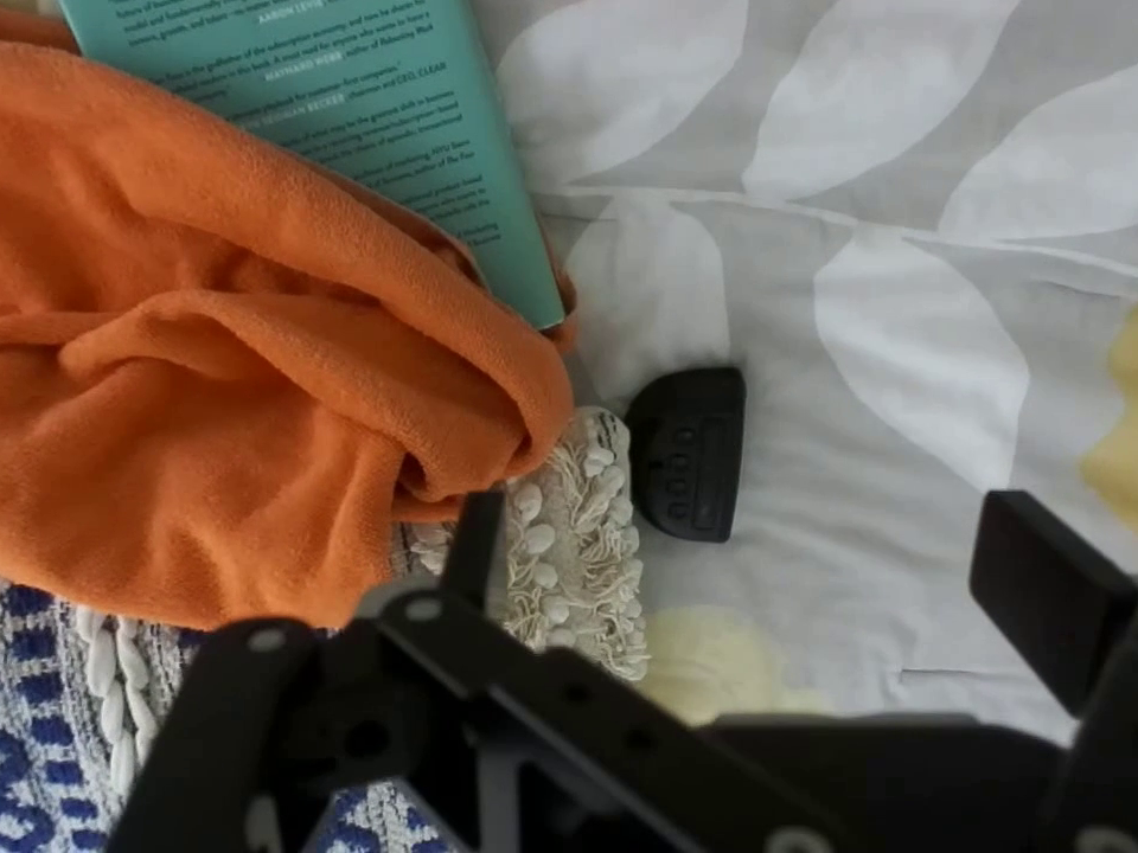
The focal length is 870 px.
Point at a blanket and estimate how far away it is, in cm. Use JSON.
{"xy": [160, 320], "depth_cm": 35.2}
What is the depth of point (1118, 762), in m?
0.08
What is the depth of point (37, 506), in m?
0.34
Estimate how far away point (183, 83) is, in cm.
36.7
